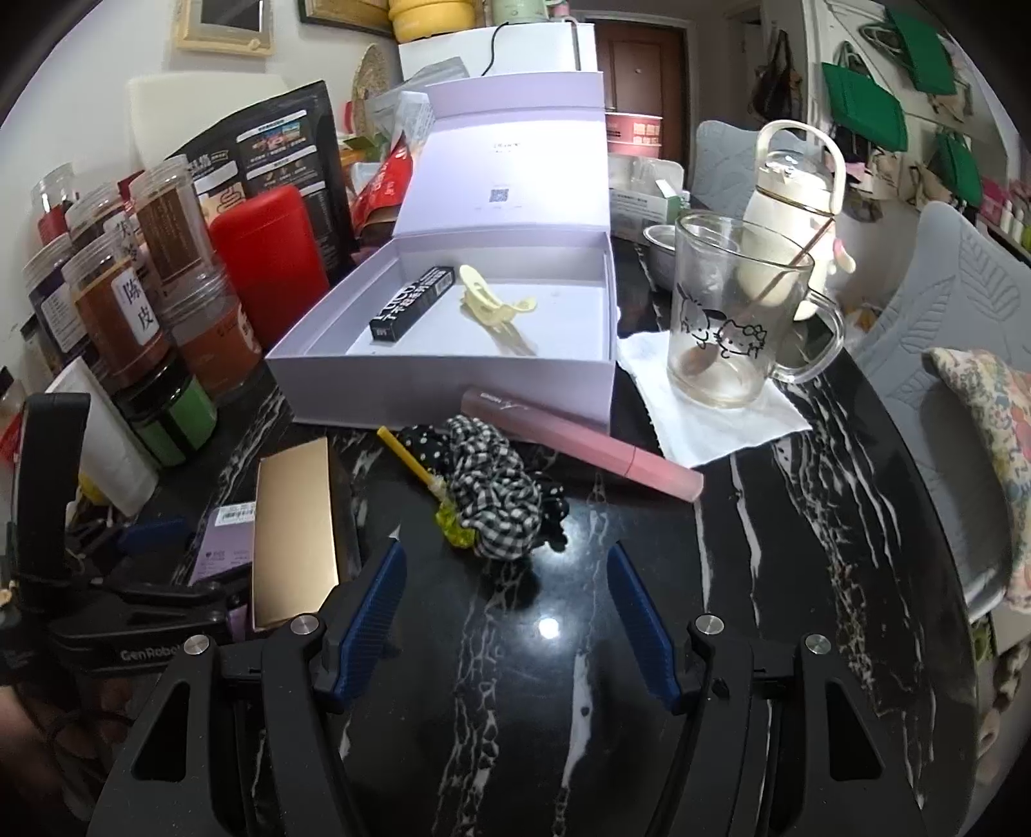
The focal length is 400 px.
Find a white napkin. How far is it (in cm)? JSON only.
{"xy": [696, 434], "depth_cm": 21.7}
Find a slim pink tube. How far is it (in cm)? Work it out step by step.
Pixel: (528, 422)
Edges: (462, 397), (702, 489)
Size in pixels = √((702 − 462)² + (489 − 397)²) = 257 px
Real size ≈ 13.0 cm
Depth = focal length × real size / size in pixels = 400 × 13.0 / 257 = 20.2 cm
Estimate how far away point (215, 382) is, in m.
0.273
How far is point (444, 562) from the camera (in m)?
0.181
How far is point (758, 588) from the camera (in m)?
0.150
